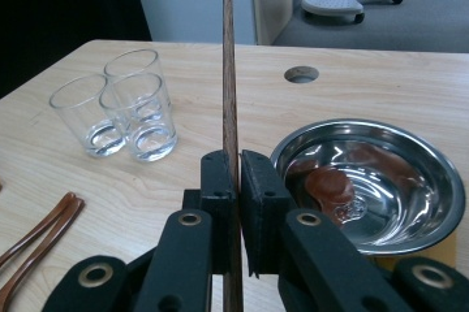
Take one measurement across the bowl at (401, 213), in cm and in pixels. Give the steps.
Real size: about 13.3 cm
Opposite edges: (301, 127), (445, 235)
Size in the image = sqrt((445 - 301)^2 + (235 - 127)^2) = 180 px
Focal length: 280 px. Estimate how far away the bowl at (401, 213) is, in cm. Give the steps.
Depth = focal length * real size / size in the image = 280 * 13.3 / 180 = 20.7 cm
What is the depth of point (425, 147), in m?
0.225
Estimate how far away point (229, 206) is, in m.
0.077
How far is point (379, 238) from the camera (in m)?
0.223
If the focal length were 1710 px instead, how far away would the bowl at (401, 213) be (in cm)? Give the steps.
Depth = focal length * real size / size in the image = 1710 * 13.3 / 180 = 126.3 cm
